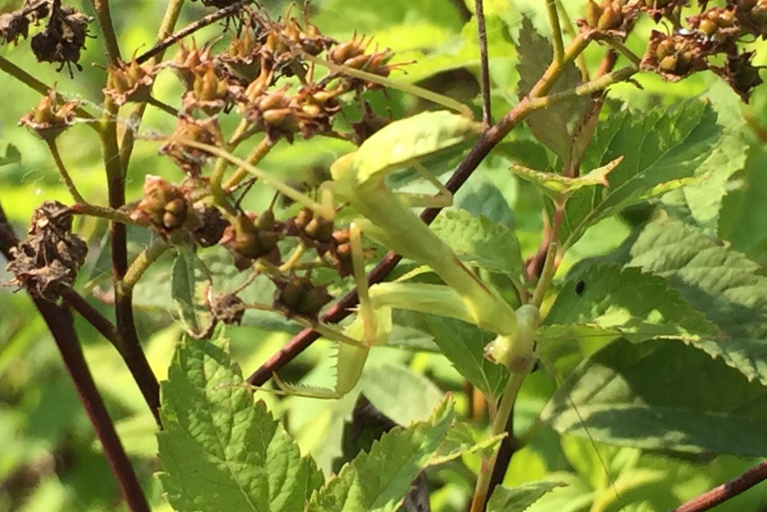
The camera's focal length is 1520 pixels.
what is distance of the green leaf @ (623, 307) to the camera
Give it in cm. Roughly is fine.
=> 17
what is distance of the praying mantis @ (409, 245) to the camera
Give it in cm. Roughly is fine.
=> 17
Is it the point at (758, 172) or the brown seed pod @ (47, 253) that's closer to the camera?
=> brown seed pod @ (47, 253)
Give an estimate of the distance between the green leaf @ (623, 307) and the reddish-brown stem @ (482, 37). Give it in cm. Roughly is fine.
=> 3
